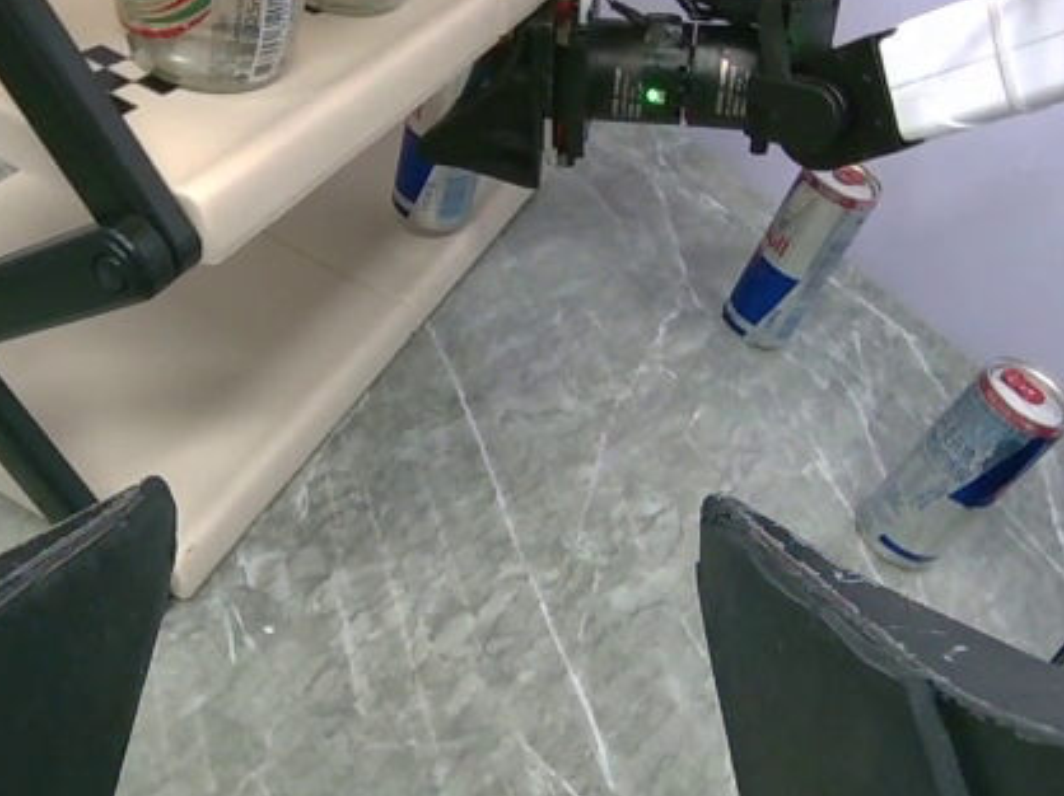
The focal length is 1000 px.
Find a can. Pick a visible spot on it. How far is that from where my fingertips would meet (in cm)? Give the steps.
Where the fingertips would meet: at (432, 514), depth ~ 14.9 cm
Can: at (1004, 425), depth ~ 51.5 cm
Forward = object depth - fingertip depth = 51.5 - 14.9 = 36.6 cm
Right of the fingertips ~ 28.3 cm
Down from the fingertips ~ -0.2 cm
Straight-line distance = sqrt(forward**2 + right**2 + down**2) = sqrt(36.6**2 + 28.3**2 + (-0.2)**2) = 46.3 cm
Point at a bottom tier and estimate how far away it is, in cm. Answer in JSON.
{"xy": [212, 387], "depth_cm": 52.3}
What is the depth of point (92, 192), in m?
0.291
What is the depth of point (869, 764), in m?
0.084
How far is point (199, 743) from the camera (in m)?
0.420
